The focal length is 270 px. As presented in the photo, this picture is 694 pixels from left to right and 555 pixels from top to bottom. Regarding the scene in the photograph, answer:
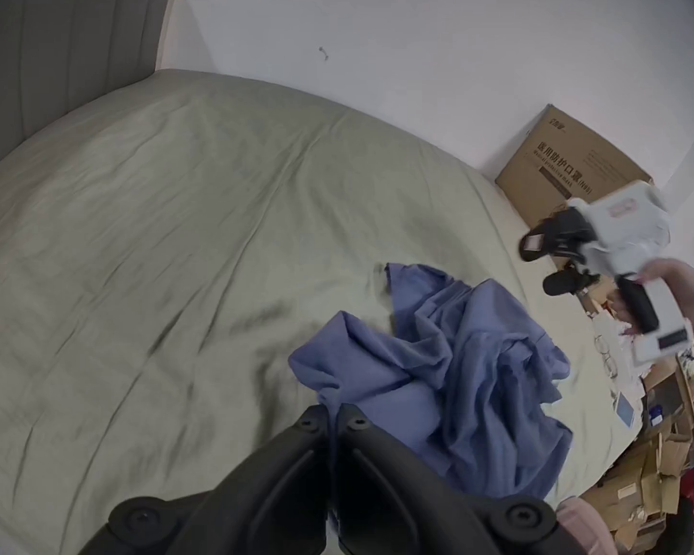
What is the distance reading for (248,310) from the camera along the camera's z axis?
223mm

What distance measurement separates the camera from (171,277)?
210 mm

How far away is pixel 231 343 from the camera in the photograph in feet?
0.65

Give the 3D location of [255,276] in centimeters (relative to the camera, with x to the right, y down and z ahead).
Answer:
(-8.6, -0.2, 24.8)

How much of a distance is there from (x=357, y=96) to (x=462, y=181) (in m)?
0.49

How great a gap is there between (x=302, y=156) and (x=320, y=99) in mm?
561

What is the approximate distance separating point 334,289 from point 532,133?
1.29 m

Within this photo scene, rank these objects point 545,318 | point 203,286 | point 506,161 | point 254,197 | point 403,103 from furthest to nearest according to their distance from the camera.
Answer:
point 506,161
point 403,103
point 545,318
point 254,197
point 203,286

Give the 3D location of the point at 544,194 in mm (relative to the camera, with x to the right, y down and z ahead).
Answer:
(790, -344, 884)

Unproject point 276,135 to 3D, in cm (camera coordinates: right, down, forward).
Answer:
(-13.3, -27.9, 47.6)

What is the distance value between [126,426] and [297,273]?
0.20 metres

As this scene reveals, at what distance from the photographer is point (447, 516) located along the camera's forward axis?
0.140 ft

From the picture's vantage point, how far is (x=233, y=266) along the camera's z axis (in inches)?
9.62

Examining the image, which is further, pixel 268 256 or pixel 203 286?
pixel 268 256

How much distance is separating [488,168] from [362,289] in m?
1.18

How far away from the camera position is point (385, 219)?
40.9 cm

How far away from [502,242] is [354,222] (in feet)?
1.45

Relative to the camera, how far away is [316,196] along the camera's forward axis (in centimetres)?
37.5

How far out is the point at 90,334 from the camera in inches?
5.83

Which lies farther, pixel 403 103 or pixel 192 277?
pixel 403 103

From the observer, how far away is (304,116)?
61.6cm

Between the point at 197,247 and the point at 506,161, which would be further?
the point at 506,161

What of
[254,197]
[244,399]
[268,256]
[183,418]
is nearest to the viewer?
[183,418]
